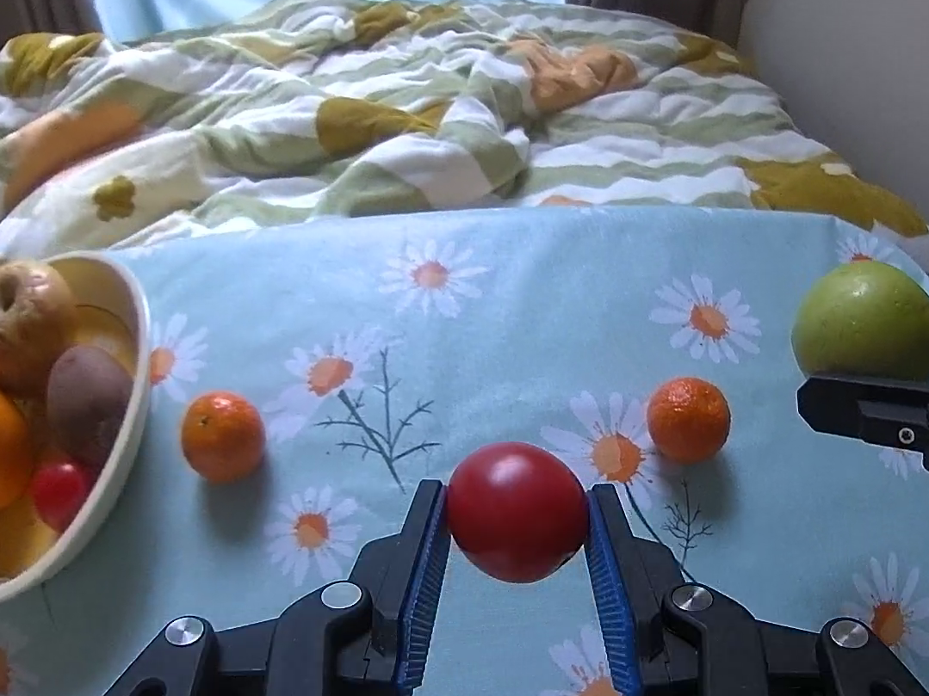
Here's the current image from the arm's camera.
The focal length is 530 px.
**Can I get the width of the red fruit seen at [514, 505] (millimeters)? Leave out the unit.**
29

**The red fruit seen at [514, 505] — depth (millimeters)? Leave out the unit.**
108

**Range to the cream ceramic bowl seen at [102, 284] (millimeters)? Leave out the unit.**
224

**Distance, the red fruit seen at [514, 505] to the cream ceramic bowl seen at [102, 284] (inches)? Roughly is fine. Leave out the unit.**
10

